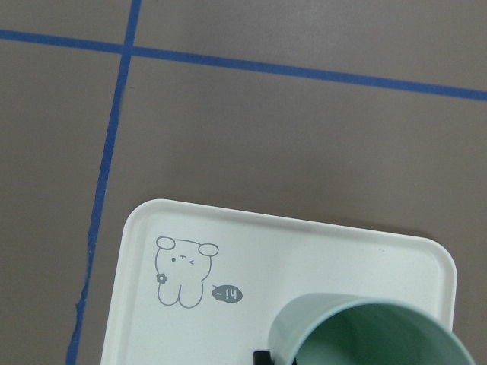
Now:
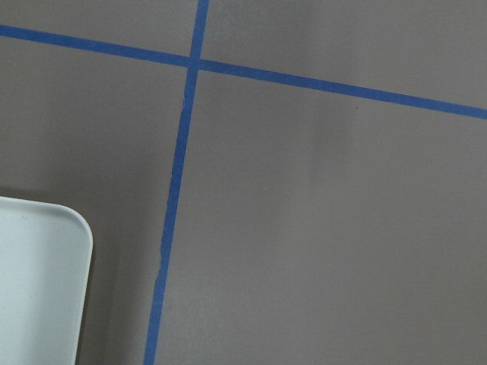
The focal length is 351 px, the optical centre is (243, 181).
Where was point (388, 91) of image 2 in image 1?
out of view
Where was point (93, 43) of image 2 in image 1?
[433, 86]
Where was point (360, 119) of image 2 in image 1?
out of view
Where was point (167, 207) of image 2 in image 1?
out of view
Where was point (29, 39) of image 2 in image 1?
[376, 84]
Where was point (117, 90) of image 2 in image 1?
[458, 128]
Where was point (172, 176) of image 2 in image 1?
out of view
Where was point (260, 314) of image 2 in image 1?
out of view
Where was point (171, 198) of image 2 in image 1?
out of view
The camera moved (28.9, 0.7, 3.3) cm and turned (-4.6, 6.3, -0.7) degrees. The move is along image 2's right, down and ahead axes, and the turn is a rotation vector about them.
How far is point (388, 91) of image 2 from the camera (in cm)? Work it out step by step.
Match in image 1: out of view, so can't triangulate
Depth: about 35.1 cm
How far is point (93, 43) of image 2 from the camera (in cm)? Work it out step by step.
Match in image 1: (433, 86)
Lens distortion: small
Without the rotation = (433, 86) rotated by (4.6, -6.3, 0.7) degrees = (391, 63)
Parallax in x = 391 - 93 = 298 px
Pixels from centre = 391 - 243 = 148 px
Depth = (focal length * move right - pixels from centre * move ahead) / parallax = (351 * 28.9 - 148 * 3.3) / 298 = (10143.9 - 488.4) / 298 = 9655.5 / 298 = 32.4 cm
